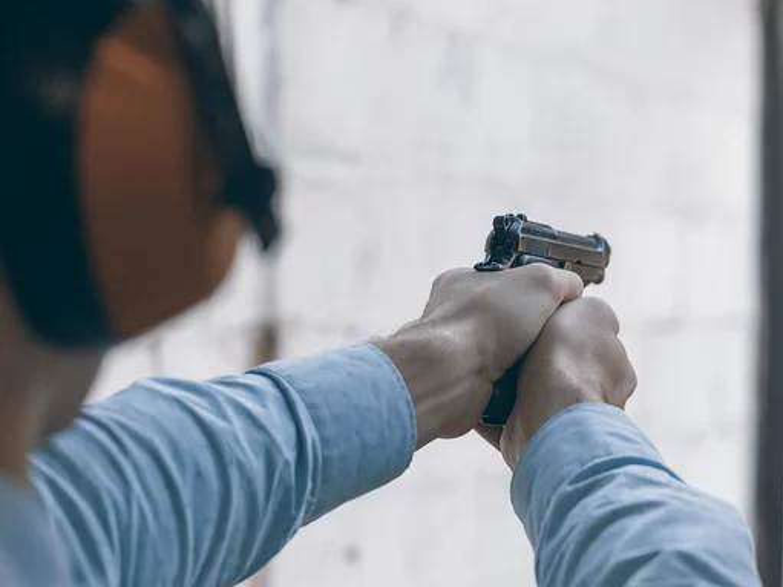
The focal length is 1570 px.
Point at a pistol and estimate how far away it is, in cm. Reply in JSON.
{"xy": [537, 250], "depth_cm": 89.6}
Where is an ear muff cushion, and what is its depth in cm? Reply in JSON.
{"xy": [149, 180], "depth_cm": 54.9}
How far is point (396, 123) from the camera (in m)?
1.180
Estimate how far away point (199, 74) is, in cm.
56.1
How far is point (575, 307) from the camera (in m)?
0.918
